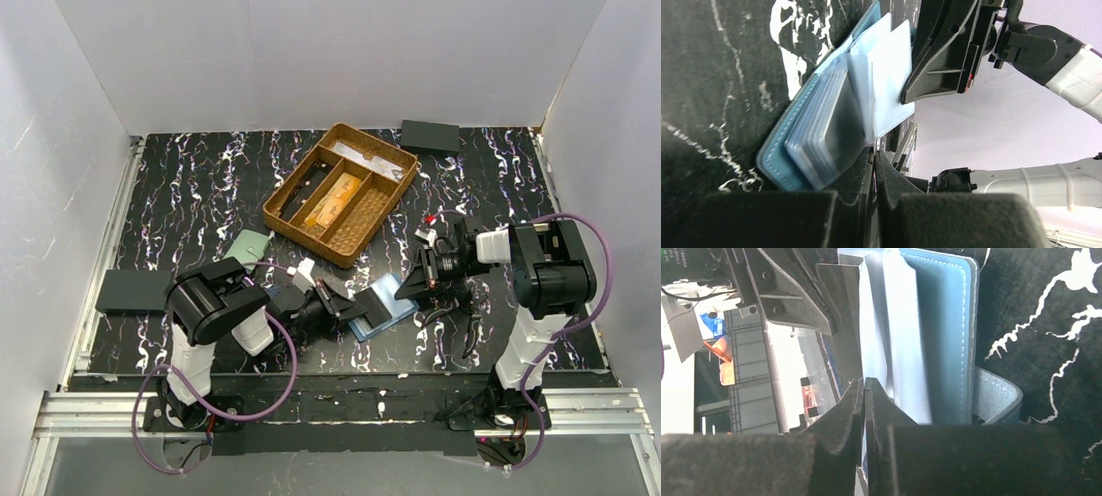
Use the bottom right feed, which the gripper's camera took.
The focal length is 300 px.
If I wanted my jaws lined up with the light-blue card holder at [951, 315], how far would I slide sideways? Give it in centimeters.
From here, 3.8 cm to the right.
